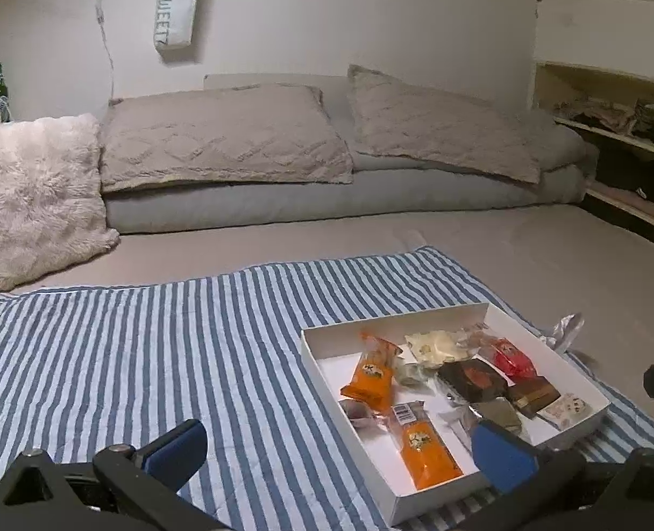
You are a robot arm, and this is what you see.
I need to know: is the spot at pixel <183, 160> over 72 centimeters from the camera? yes
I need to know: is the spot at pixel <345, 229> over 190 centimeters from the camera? no
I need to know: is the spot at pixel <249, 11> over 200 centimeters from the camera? no
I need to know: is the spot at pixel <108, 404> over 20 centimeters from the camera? yes
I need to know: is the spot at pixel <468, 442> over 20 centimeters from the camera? yes
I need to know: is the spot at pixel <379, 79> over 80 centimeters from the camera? yes
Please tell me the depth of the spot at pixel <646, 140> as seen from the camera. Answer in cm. About 113.7 centimeters from the camera.
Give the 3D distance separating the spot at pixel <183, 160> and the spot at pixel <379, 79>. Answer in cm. Approximately 78.2 centimeters.
